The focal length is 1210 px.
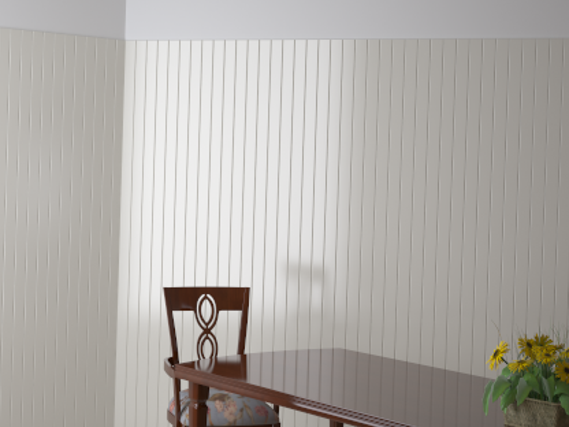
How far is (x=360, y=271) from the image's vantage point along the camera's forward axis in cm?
508

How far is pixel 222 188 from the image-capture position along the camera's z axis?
5.24 metres

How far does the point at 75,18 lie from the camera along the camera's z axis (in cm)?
519

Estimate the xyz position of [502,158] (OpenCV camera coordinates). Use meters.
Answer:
(0.87, -0.22, 4.89)

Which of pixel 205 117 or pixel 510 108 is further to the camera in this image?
pixel 205 117

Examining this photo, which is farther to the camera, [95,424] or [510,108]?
[95,424]

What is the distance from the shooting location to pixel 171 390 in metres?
5.33

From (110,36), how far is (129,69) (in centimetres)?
17

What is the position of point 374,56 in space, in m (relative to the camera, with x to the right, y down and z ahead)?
(0.37, -0.65, 5.03)

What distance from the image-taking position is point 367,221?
5.06m

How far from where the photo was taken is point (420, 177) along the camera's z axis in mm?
4987

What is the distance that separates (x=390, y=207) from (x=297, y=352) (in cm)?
101

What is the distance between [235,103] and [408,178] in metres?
0.82

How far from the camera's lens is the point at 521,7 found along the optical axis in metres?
4.86

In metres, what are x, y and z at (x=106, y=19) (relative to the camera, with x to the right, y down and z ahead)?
(-0.79, -0.86, 5.29)

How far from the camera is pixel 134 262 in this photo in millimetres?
5368

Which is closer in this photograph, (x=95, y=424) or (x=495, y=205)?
(x=495, y=205)

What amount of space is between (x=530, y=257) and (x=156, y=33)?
1.88 meters

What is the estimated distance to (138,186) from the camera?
17.6 ft

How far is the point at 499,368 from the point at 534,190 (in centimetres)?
73

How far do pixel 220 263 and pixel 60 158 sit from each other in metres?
0.83
